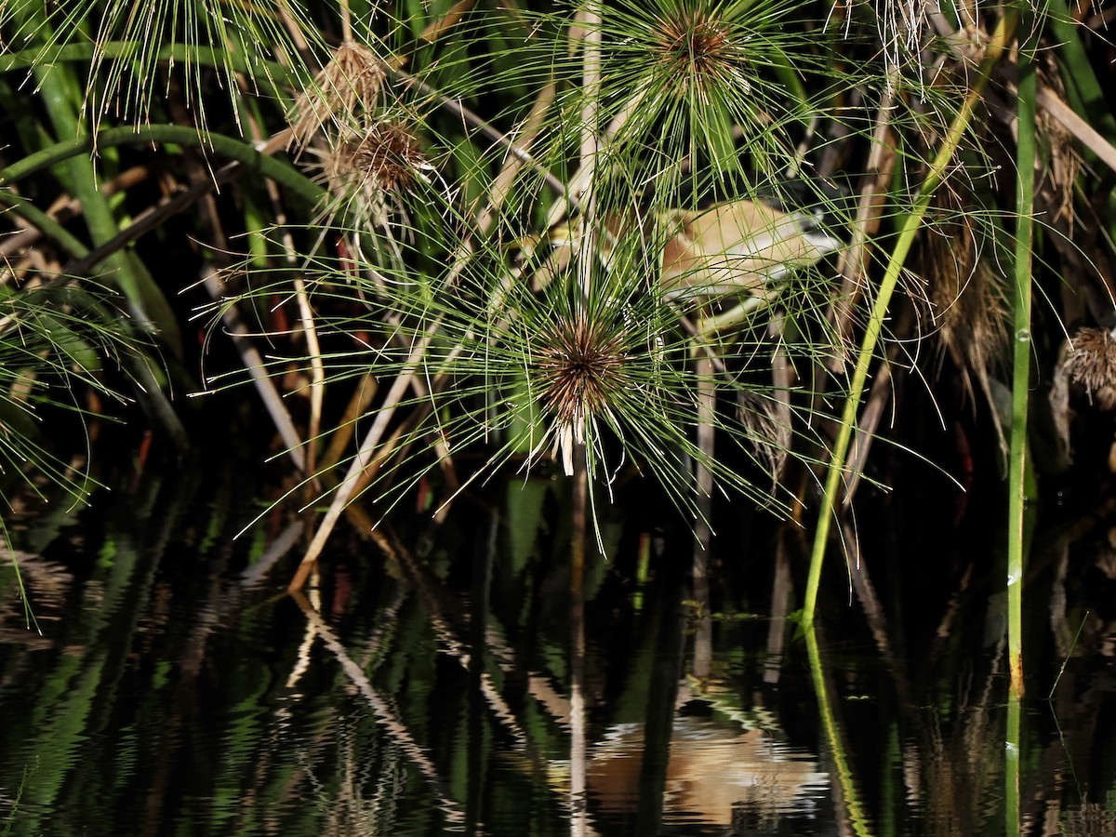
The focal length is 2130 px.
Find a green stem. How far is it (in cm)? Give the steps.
Location: (882, 303)
Endpoints: (805, 625), (1011, 9)
Size in pixels = sqrt((1011 - 805)^2 + (625 - 9)^2) = 650 px
Actual size ≈ 58.0 cm
Depth = focal length * actual size / size in pixels = 2130 * 58.0 / 650 = 190.1 cm
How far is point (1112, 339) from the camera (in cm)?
224.5
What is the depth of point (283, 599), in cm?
209.0
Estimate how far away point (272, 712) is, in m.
1.76
